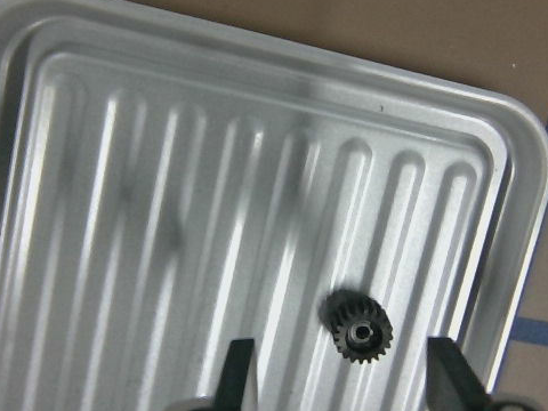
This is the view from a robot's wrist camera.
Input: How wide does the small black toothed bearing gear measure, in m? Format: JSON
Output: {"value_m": 0.02}
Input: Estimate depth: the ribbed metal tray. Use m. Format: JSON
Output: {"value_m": 0.18}
